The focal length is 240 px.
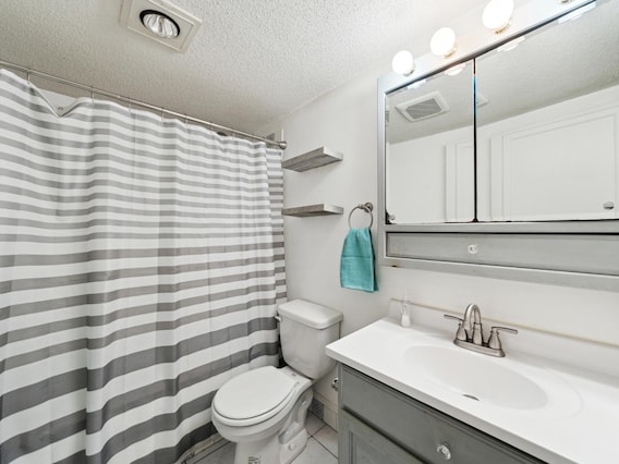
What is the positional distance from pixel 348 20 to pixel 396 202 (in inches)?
32.5

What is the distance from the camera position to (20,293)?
994 millimetres

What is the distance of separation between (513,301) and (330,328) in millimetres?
885

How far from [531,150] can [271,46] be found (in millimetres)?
1210

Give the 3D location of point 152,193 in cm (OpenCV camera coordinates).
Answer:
(-84, -21, 132)

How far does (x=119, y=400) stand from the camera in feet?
3.84

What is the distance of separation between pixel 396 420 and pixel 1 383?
1450 millimetres

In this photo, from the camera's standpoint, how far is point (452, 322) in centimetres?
102

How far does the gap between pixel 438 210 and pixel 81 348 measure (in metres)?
1.71

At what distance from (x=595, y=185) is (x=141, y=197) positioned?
6.02 ft

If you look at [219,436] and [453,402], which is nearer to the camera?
[453,402]

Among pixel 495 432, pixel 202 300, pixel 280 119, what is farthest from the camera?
pixel 280 119

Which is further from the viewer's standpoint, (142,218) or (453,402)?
(142,218)

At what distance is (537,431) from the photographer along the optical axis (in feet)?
1.73

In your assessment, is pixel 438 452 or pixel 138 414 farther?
pixel 138 414

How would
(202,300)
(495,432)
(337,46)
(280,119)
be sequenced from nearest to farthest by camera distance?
(495,432)
(337,46)
(202,300)
(280,119)

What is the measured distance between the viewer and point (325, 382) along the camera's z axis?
1562 mm

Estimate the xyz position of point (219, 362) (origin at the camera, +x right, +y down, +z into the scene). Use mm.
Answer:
(-541, 789, 1478)

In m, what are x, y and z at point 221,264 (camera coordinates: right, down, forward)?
(-0.55, 0.20, 1.54)

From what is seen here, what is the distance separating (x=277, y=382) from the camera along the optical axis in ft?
4.35

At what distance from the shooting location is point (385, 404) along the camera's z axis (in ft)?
2.57

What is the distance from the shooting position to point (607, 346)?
0.71 metres

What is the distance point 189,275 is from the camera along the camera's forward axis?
1.40 m
